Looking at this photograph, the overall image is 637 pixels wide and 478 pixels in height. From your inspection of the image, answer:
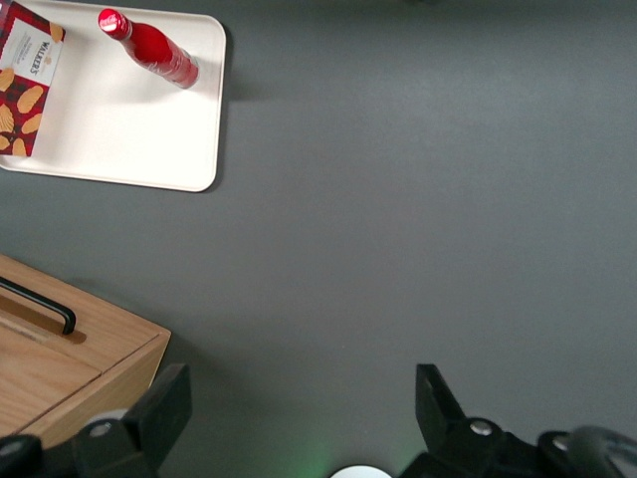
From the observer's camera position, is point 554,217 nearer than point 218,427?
Yes

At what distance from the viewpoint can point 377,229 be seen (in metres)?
0.612

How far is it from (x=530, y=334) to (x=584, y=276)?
0.124m

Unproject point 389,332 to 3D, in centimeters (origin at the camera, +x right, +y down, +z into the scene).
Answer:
(10.9, 15.2, 63.0)

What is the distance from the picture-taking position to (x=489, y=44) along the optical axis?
1.882ft

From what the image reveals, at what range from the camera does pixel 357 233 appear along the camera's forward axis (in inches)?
24.18

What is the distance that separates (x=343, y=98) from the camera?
592mm

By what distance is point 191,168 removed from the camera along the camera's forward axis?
2.006ft

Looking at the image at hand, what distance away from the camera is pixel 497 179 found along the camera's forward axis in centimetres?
59.5

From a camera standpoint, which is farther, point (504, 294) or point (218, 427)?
point (218, 427)

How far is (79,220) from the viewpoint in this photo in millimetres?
632

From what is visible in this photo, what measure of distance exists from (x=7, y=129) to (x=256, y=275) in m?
0.430

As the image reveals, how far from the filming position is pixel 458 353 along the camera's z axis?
62.7cm

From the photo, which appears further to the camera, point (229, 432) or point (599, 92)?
point (229, 432)

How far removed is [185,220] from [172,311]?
0.155 m

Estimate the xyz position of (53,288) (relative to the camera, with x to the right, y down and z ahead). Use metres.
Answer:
(-0.432, 0.078, 0.608)

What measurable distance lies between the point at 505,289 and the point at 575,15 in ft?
1.389

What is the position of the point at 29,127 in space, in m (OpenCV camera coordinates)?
(-0.464, -0.177, 0.601)

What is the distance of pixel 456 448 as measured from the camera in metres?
0.087

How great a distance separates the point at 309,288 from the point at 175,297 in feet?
0.736

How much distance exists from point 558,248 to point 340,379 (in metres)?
0.410
